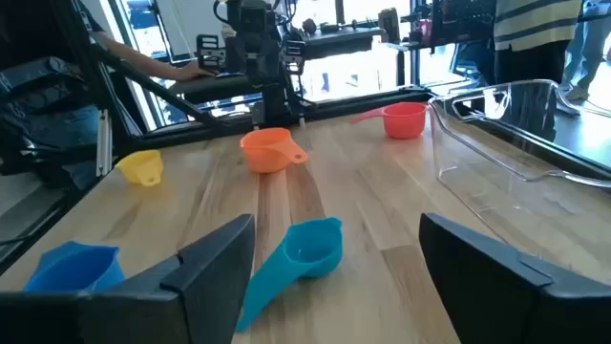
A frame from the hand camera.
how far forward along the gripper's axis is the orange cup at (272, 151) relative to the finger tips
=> 37.8cm along the approach axis.
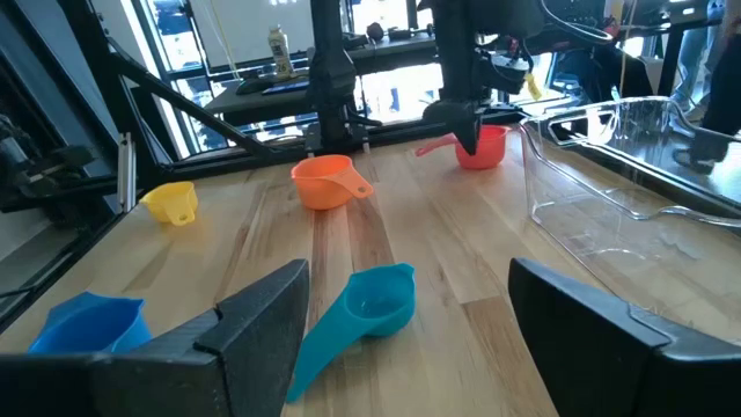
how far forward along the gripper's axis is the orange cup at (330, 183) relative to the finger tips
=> 37.8cm along the approach axis.
